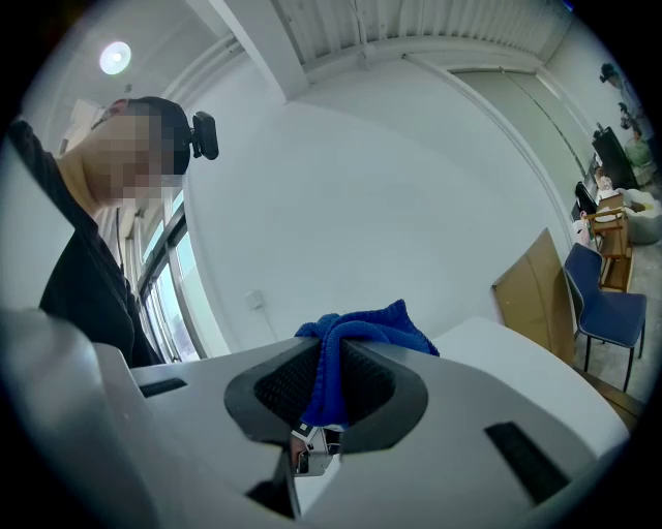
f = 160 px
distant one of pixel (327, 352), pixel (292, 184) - pixel (292, 184)
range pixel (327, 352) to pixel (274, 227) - 77.0 cm
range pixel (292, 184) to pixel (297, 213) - 17.1 cm
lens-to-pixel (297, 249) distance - 73.9 cm
